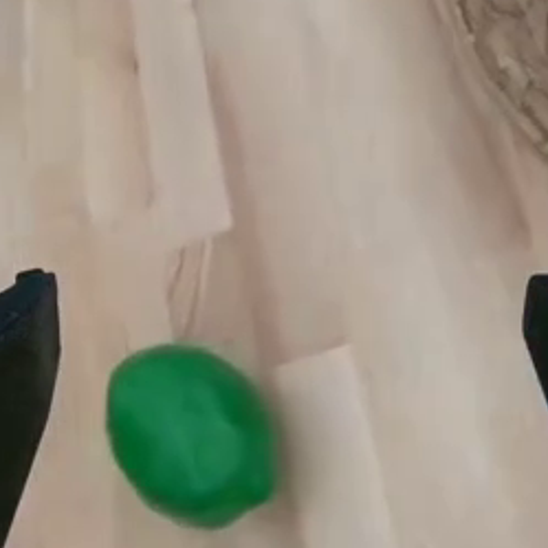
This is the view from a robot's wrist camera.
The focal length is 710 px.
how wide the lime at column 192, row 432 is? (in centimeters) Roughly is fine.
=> The lime at column 192, row 432: about 7 cm.
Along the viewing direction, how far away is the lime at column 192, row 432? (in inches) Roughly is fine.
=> Around 11 in.
